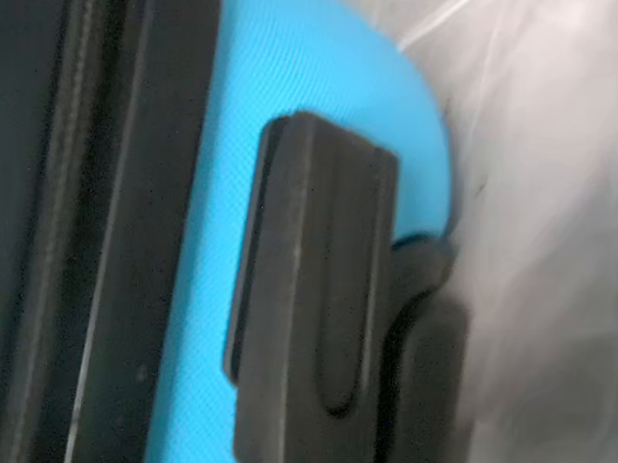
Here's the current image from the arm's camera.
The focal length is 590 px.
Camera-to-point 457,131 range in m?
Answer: About 0.167m
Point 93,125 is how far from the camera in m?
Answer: About 0.084m
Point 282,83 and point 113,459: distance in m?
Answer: About 0.065m
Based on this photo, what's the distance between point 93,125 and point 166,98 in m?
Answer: About 0.012m
